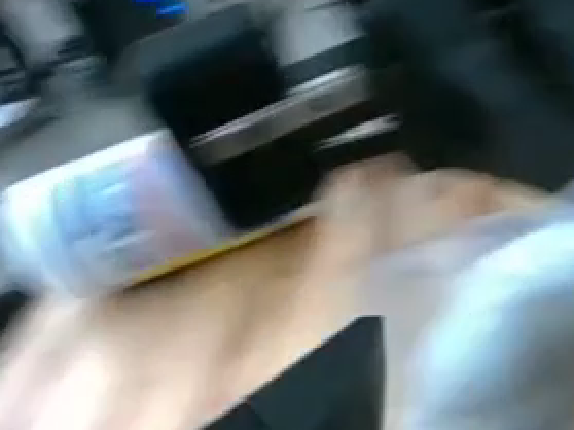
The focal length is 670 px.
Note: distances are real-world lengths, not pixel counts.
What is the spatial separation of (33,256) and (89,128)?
360.8cm

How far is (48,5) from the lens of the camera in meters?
4.49

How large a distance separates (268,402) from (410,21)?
0.378 ft

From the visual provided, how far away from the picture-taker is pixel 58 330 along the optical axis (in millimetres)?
574

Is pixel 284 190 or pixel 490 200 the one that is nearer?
pixel 284 190

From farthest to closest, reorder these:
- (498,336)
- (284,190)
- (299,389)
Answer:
1. (284,190)
2. (498,336)
3. (299,389)

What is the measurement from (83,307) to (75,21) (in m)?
3.98

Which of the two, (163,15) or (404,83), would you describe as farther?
(163,15)

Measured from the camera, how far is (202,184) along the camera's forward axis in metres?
0.20

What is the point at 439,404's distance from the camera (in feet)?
0.41

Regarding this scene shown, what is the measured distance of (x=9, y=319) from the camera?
61.0 cm

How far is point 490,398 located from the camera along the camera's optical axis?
0.393 feet

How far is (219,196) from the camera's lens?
206 millimetres

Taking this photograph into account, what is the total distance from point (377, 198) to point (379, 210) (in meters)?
0.02

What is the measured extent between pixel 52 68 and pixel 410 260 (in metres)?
4.47

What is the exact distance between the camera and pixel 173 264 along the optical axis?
0.54 metres

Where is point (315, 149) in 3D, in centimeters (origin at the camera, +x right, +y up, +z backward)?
(1.0, 2.0, -21.2)

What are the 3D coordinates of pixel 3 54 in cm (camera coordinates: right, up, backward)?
(-161.5, 94.1, -441.0)

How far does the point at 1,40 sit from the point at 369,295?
4411 mm

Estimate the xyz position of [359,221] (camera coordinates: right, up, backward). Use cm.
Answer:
(5.8, -0.5, -52.1)

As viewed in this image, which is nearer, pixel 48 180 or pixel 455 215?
pixel 455 215

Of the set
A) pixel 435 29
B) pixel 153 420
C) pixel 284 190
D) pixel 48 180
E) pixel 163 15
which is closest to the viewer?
pixel 435 29

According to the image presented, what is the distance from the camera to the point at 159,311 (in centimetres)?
53.4
